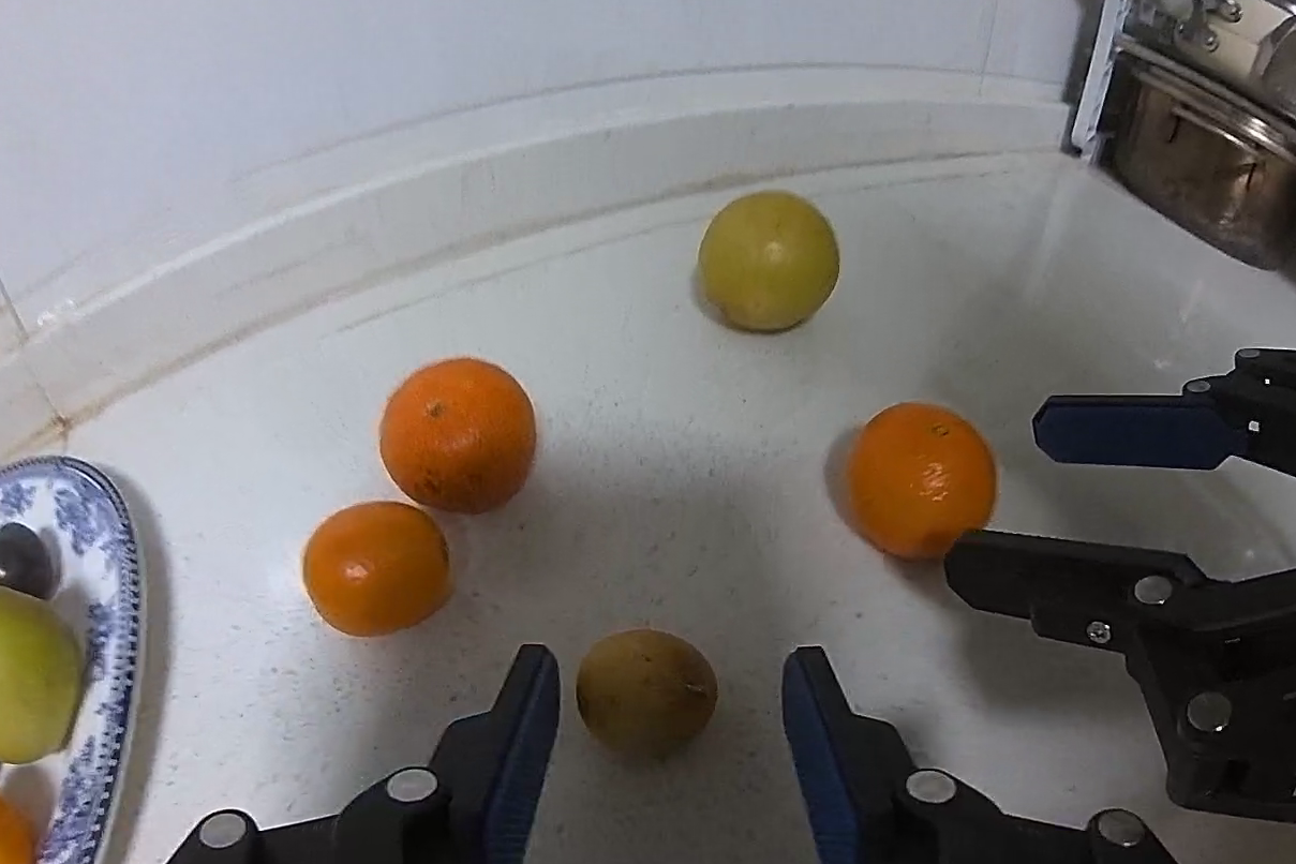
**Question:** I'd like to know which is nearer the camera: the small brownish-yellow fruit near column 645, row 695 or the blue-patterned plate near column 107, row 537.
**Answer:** The small brownish-yellow fruit.

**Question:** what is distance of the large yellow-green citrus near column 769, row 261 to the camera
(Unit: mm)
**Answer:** About 201 millimeters.

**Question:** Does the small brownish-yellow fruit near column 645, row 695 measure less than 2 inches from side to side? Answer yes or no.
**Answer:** Yes.

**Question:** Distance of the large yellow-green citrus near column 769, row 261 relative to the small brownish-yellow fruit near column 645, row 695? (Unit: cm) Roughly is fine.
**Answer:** About 14 centimeters.

